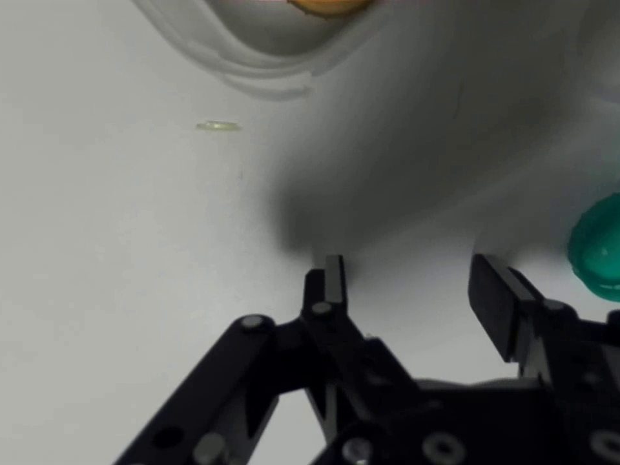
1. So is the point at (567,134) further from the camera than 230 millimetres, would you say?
No.
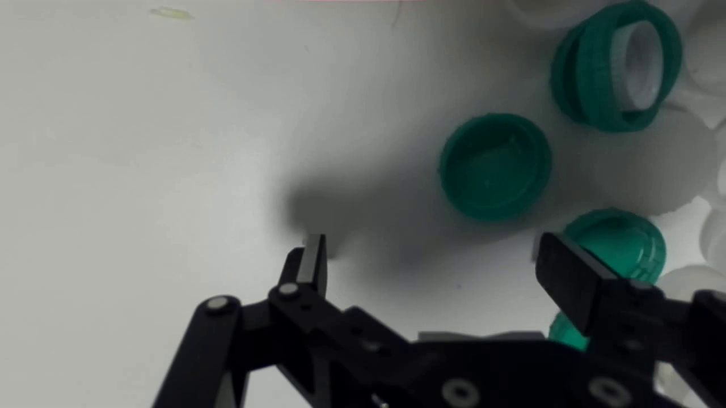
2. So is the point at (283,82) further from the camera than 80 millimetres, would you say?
Yes.
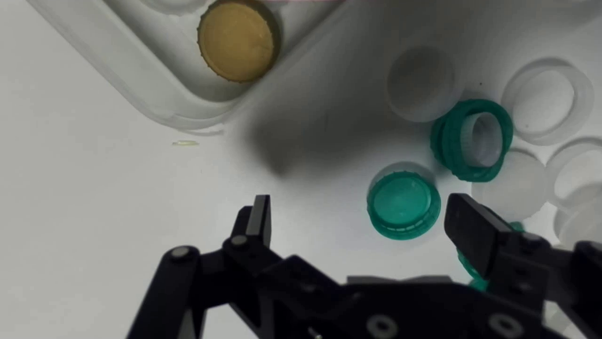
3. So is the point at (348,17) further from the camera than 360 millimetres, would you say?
No.
